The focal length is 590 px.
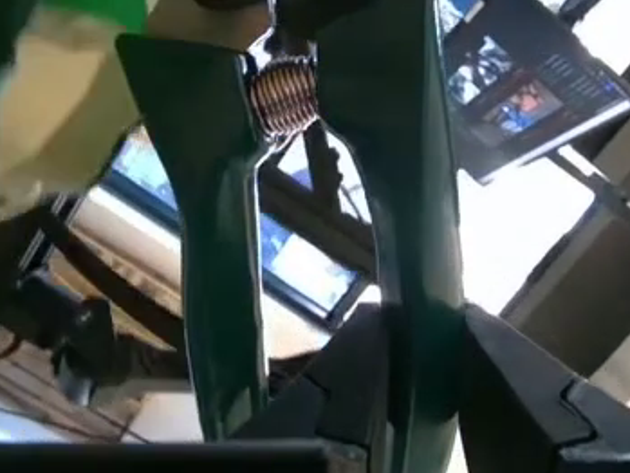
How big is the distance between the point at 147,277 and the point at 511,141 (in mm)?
2551

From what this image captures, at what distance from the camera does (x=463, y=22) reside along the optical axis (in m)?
1.179

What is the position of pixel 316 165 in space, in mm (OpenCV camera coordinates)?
(3, -63, 518)

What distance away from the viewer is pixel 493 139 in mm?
1394

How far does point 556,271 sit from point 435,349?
10.778 feet

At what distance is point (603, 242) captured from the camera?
3.045m

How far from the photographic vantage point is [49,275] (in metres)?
0.625

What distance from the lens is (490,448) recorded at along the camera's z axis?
0.078 metres

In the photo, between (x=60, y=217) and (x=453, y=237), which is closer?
(x=453, y=237)

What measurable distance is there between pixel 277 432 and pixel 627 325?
356.3cm

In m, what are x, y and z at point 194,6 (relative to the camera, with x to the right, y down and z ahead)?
(-0.020, -0.039, 0.101)

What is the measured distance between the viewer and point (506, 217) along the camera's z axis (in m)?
3.130

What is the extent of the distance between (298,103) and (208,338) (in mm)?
47

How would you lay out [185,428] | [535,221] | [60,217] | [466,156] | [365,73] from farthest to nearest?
[185,428] > [535,221] > [466,156] > [60,217] > [365,73]

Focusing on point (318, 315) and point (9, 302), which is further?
point (318, 315)

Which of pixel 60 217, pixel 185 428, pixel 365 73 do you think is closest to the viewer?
pixel 365 73

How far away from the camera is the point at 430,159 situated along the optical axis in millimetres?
97

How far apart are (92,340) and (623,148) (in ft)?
9.956

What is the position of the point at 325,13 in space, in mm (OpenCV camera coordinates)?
(2, -38, 98)

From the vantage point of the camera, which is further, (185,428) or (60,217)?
(185,428)

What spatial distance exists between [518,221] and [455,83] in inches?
78.00

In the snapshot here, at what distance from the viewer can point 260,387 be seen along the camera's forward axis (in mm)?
116

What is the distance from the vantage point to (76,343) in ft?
1.942
